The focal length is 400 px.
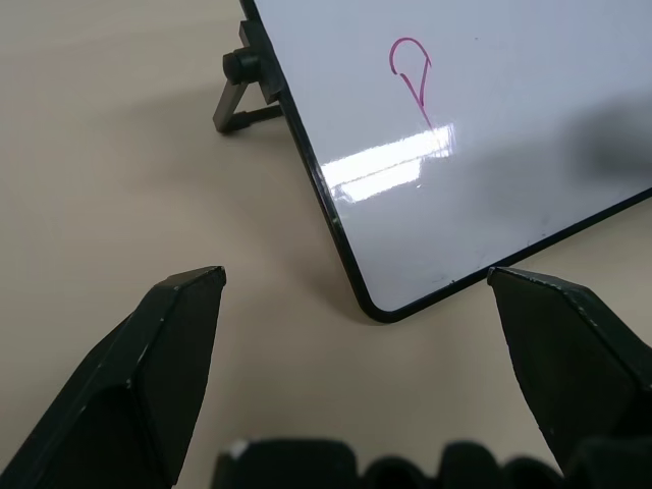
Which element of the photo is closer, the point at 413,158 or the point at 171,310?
the point at 171,310

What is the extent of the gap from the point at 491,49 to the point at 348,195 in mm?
93

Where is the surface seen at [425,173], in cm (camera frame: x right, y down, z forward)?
(4.1, -3.0, 16.3)

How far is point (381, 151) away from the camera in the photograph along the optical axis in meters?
0.158

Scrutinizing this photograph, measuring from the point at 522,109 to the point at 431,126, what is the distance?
4.7cm

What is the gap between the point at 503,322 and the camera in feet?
0.312

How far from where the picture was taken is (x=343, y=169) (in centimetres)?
15.4

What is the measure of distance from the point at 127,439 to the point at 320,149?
116mm

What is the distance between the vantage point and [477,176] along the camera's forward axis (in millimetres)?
169

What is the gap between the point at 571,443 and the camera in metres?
0.069

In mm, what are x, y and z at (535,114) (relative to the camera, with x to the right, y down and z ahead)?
(94, -59, 178)

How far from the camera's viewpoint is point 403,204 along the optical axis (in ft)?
0.523

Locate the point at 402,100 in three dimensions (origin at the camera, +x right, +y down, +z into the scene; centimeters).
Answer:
(3.1, -5.9, 16.1)

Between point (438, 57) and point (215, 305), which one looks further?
point (438, 57)

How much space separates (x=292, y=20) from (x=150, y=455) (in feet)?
0.489

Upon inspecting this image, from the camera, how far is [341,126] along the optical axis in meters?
0.154

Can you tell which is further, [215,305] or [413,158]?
[413,158]

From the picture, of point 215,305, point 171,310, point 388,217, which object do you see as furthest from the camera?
point 388,217

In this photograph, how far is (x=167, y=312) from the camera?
69 mm

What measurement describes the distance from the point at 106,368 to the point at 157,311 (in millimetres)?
13

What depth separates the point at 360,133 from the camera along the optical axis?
0.156 m

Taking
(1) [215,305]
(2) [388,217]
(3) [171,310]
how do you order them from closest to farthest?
(3) [171,310], (1) [215,305], (2) [388,217]
